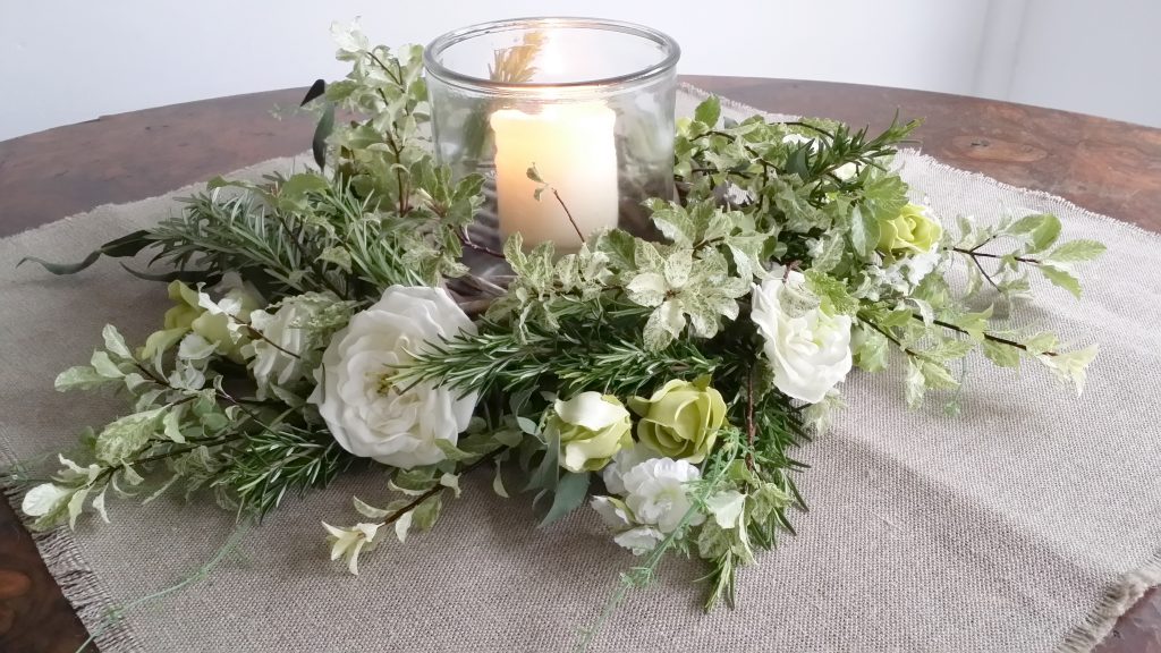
- What's the camera depth reading for point <398, 440>?
A) 58 in
B) 127 in
C) 27 in
- C)
- How distant is point <626, 88> from point <305, 528>?
A) 29 in
B) 18 in
C) 12 in
- C)
- Taking depth into account, what's the distance between the greenery garland @ <545, 331> and the clear glass cylinder vase @ <557, 123>?
A) 5 in
B) 9 in
- A)
- Give me the range from the camera to the greenery garland.
A) 58 in
B) 28 in
C) 123 in
- B)
- Say the depth of the white pillar candle.
A) 124 in
B) 15 in
C) 30 in
D) 61 in
- C)
- what depth is the clear glass cylinder vase @ <557, 123> at
A) 269 in
B) 62 in
C) 129 in
D) 30 in
- D)
- The white rose @ <376, 361> is less than 19 in from camera, true?
A) No
B) Yes
- A)
- Find the distance between point <626, 88> and the camera.
A) 7 in
B) 29 in
C) 3 in
D) 14 in
- B)
